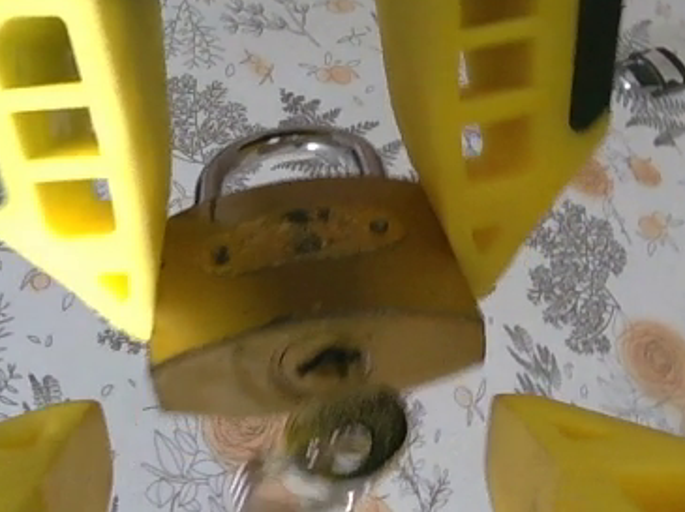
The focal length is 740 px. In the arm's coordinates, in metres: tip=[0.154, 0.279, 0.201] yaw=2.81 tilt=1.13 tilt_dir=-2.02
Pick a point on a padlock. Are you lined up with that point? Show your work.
Padlock: pixel (304, 291)
Where the gripper would land if lowered straight down: (300, 434)
Error right in the picture ≈ 0.000 m
Error up in the picture ≈ 0.019 m
Picture right, in the arm's axes = (cos(yaw), sin(yaw)) = (cos(2.81), sin(2.81)) = (-0.946, 0.326)
Picture up, in the arm's axes = (-sin(yaw), cos(yaw)) = (-0.326, -0.946)
Move = error right × picture right + error up × picture up = 0.000 × (-0.946, 0.326) + 0.019 × (-0.326, -0.946) = (-0.006, -0.018) m
New position = tip + move = (0.154, 0.279) + (-0.006, -0.018) = (0.148, 0.261) m
Length of the move = √((-0.006)² + (-0.018)²) = 0.019 m
Lined up (within 0.02 m)? 0.019 < 0.02, so yes
